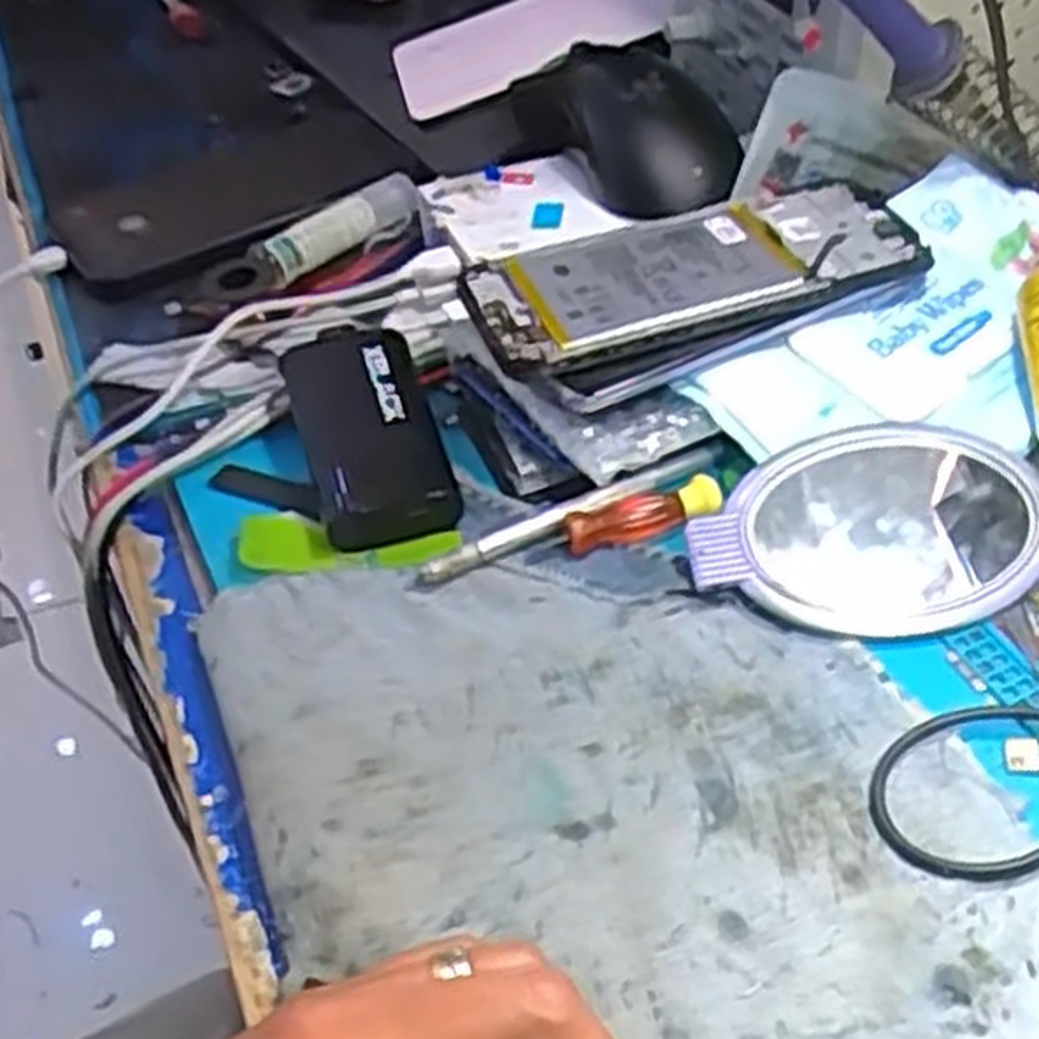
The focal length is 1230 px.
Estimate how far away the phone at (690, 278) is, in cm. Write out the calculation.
Edges: (475, 329), (902, 221)
Actual size across the view ≈ 16.3 cm
Size in pixels = √((902 − 475)² + (329 − 221)²) = 440 px
Depth = focal length × actual size ÷ size in pixels = 1230 × 16.3 ÷ 440 = 45.6 cm
